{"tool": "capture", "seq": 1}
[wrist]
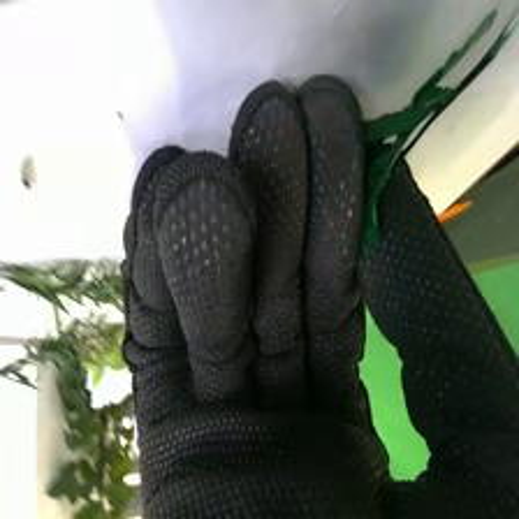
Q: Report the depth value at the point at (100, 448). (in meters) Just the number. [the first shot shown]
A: 2.60
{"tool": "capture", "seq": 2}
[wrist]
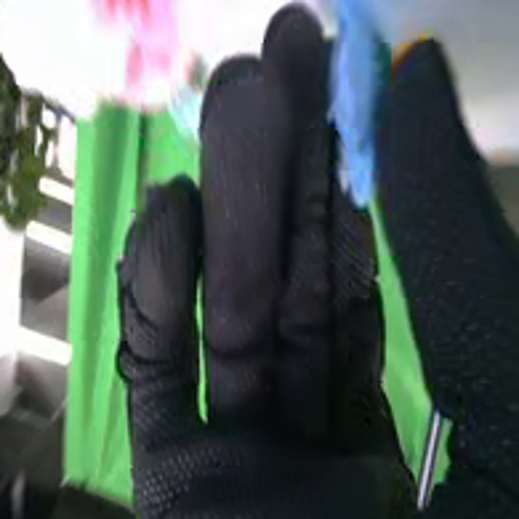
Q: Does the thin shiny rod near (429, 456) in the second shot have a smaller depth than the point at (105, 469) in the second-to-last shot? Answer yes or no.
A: yes
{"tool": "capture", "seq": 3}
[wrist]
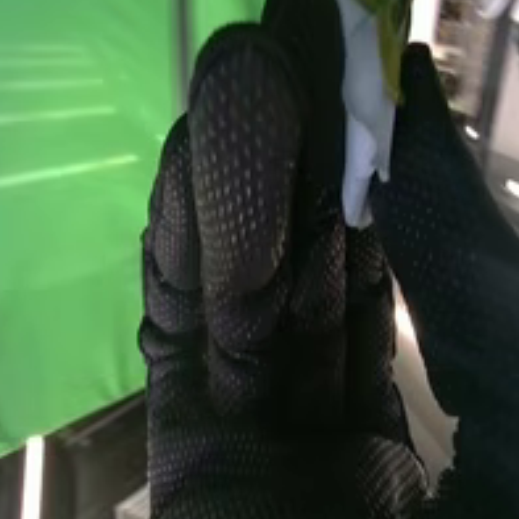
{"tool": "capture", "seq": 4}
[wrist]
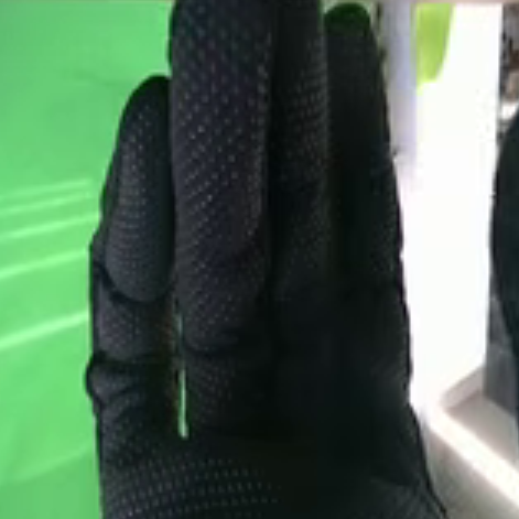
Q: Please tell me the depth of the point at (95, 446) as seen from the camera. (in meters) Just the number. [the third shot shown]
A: 2.31
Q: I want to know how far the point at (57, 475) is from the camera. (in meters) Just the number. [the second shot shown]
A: 2.51
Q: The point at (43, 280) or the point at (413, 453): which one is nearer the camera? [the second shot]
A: point at (413, 453)
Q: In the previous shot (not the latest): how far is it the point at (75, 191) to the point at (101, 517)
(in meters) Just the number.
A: 1.57
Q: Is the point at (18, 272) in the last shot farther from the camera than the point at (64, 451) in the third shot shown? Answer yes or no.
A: no
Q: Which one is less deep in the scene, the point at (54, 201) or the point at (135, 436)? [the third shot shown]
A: point at (54, 201)
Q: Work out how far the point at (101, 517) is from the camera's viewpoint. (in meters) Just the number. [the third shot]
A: 2.03
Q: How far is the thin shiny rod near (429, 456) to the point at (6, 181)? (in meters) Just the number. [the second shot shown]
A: 3.04
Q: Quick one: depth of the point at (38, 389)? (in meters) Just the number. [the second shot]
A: 3.09
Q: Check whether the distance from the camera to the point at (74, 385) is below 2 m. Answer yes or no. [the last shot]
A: yes
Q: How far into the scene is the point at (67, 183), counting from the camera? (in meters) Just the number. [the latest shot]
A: 0.97
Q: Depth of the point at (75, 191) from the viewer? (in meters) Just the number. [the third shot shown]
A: 0.99
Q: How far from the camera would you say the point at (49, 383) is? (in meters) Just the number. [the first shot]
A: 2.43
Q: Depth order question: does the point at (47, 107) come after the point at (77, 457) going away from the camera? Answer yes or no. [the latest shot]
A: no
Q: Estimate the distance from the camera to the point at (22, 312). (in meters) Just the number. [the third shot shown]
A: 1.04
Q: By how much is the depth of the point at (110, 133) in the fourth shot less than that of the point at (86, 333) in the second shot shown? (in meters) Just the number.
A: 0.29
